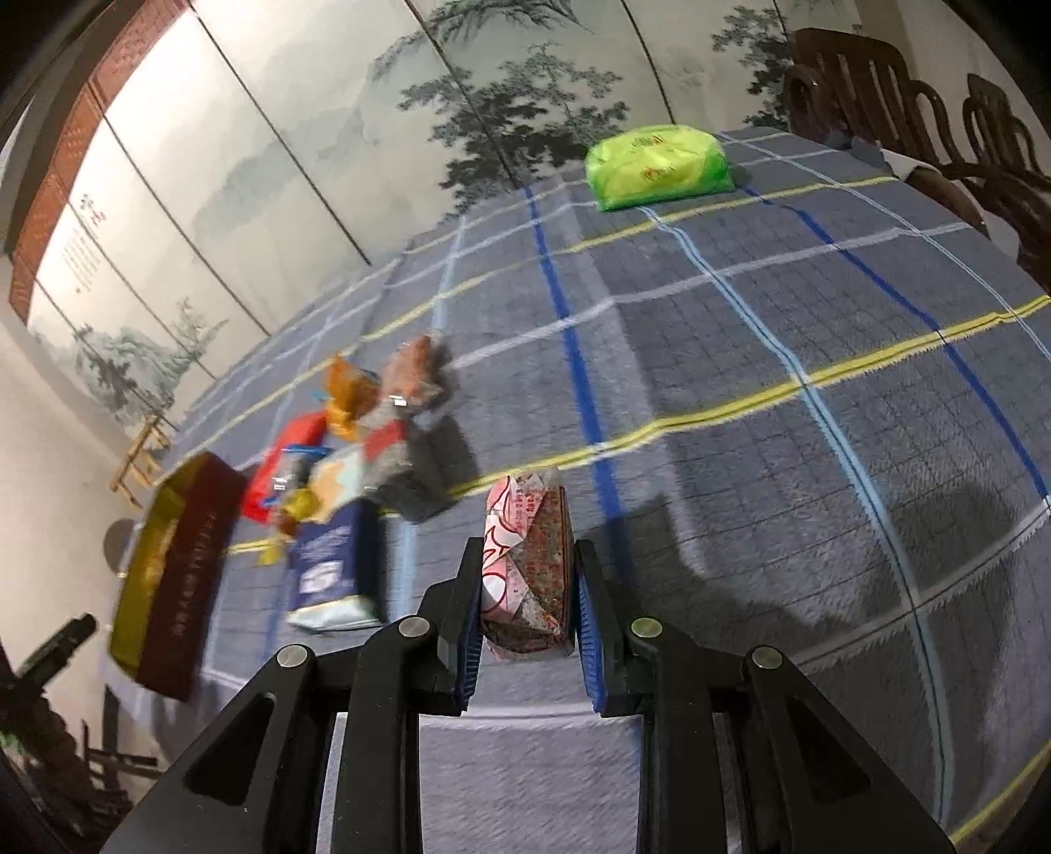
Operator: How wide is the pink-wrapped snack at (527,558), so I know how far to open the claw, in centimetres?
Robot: 2.3
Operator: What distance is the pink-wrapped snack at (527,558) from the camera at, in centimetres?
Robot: 10.0
